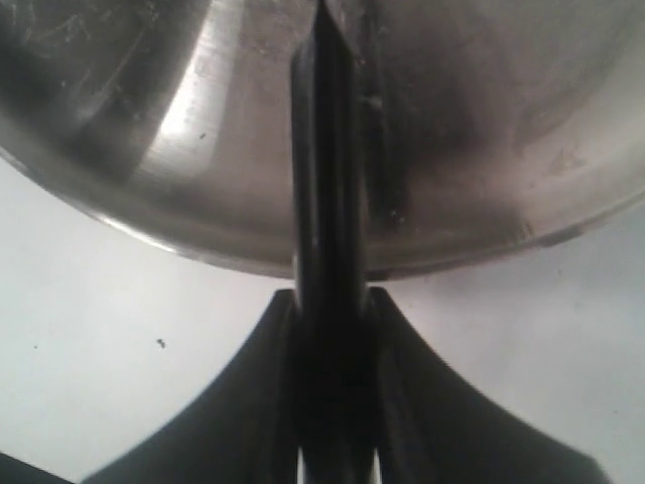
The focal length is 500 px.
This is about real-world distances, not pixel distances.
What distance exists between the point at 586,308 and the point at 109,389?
166 millimetres

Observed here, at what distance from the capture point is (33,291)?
184mm

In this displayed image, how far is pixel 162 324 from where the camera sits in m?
0.176

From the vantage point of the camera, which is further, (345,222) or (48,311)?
(48,311)

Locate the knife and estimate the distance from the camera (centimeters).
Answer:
(325,152), 9.7 centimeters

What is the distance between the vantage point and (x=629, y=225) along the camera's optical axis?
0.137 metres

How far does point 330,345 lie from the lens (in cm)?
9.8

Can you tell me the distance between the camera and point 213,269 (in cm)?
16.7

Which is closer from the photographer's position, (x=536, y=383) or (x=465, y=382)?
(x=465, y=382)

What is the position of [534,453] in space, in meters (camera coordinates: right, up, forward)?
(0.026, -0.028, 0.061)

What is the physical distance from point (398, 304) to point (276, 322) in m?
0.058

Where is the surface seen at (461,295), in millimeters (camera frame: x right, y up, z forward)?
(42, -23, 151)

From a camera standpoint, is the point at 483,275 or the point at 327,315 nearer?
the point at 327,315

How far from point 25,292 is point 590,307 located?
0.190 m

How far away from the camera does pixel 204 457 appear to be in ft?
0.214

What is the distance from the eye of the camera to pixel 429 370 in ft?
0.286

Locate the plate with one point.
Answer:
[202, 130]

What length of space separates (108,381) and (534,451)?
16.7 centimetres

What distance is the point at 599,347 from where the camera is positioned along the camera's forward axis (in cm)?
14.6
